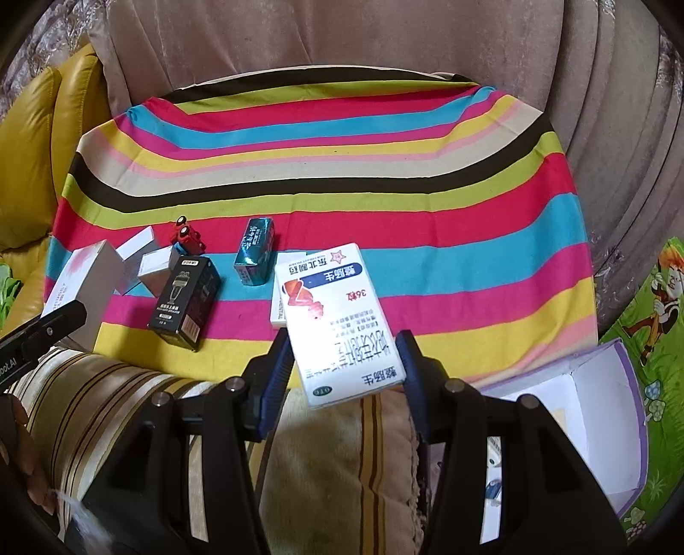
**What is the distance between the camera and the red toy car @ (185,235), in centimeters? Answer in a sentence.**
The camera is 25.6 cm from the red toy car @ (185,235).

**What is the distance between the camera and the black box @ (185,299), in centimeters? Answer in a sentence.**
The camera is 19.6 cm from the black box @ (185,299).

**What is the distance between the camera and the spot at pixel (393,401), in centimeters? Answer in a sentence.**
The camera is 17.8 cm from the spot at pixel (393,401).

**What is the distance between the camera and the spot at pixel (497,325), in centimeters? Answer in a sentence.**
The camera is 22.0 cm from the spot at pixel (497,325).

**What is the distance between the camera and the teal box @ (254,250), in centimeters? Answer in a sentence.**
The camera is 24.3 cm from the teal box @ (254,250).

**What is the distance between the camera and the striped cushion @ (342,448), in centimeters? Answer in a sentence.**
The camera is 12.6 cm from the striped cushion @ (342,448).

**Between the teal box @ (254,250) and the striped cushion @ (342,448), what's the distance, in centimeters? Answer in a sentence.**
That's roughly 18.9 cm.

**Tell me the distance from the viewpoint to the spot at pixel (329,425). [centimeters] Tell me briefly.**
Approximately 14.0 cm.

